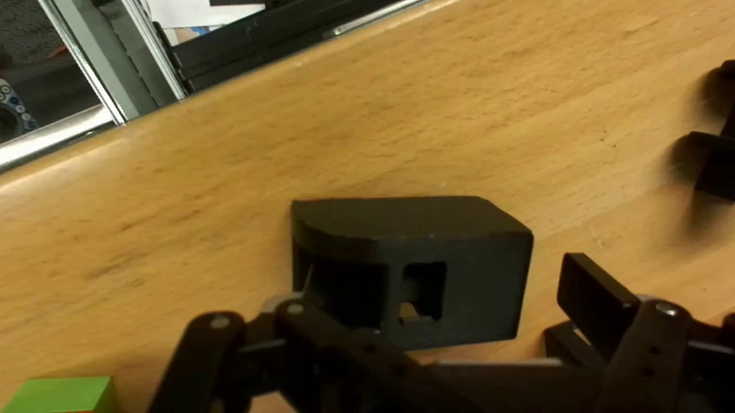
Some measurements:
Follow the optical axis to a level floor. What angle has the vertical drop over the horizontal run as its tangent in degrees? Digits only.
68
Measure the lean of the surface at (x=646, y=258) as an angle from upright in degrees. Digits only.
90
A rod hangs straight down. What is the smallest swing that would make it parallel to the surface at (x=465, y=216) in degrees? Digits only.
2
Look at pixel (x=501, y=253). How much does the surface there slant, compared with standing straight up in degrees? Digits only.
88
